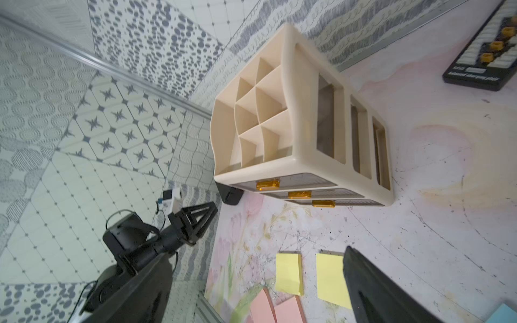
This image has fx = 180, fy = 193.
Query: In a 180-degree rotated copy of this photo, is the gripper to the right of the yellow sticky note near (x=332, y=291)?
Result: yes
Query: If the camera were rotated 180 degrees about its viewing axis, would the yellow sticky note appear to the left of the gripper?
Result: yes
